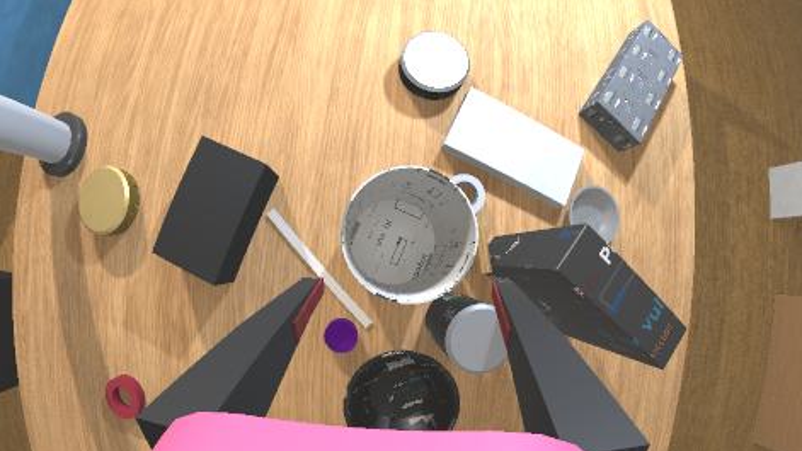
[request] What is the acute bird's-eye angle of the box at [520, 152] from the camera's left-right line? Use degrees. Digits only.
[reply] 24
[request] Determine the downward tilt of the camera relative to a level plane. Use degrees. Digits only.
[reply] 83
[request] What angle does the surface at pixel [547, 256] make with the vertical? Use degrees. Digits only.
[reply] 0
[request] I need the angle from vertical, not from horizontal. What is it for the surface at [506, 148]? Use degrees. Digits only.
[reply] 90
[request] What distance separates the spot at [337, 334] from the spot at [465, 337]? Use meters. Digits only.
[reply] 0.167
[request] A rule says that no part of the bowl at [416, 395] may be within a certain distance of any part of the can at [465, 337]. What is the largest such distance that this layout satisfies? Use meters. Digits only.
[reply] 0.012
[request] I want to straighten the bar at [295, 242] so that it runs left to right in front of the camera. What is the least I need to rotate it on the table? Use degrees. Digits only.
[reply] 49
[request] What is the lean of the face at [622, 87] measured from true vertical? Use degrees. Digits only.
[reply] 90
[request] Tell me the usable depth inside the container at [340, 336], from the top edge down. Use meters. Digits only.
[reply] 0.015
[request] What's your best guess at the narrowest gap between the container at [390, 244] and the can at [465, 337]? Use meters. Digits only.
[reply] 0.031
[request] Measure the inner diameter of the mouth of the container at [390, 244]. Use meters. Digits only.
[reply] 0.100
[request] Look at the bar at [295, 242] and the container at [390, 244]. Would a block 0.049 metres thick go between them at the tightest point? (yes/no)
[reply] no
